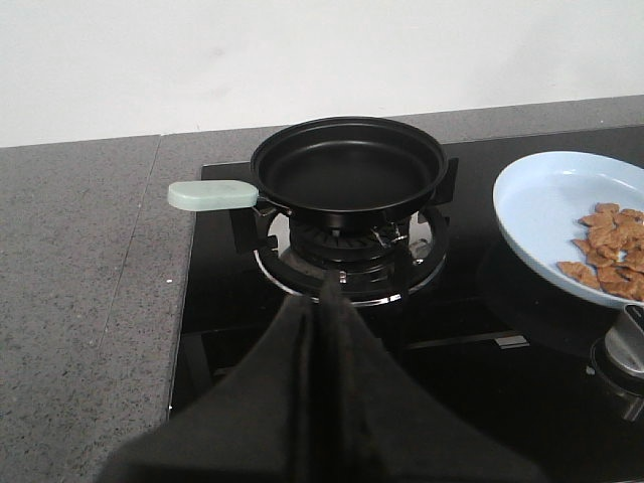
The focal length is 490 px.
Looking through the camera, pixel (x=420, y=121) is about 67 cm away.
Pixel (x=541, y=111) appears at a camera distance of 69 cm.
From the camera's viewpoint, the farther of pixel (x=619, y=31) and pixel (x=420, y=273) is pixel (x=619, y=31).
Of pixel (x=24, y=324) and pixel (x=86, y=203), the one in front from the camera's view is pixel (x=24, y=324).
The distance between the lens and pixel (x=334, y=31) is 61 cm.
